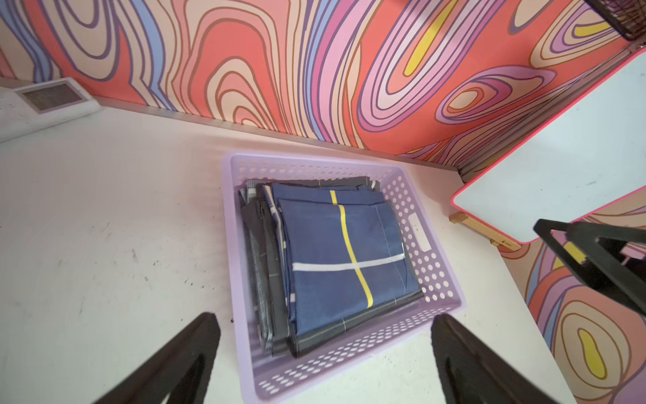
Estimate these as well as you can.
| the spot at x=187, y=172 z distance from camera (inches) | 13.1 |
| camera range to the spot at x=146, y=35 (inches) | 11.8 |
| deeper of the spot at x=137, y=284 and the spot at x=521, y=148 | spot at x=521, y=148 |
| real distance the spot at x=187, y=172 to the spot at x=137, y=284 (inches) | 6.0 |
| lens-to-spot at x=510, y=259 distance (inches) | 25.8 |
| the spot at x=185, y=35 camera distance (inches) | 12.2 |
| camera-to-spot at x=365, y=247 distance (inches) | 13.9 |
